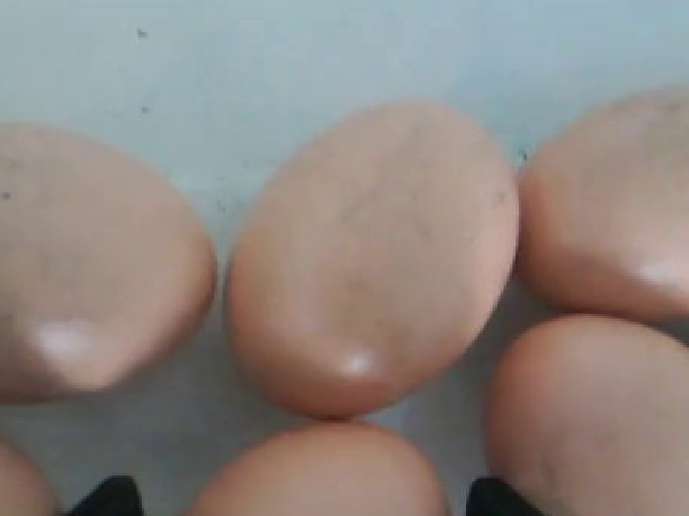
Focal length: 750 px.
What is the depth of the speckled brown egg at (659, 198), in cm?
12.4
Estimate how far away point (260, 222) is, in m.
0.11
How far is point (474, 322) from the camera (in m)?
0.11
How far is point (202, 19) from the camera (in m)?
0.16
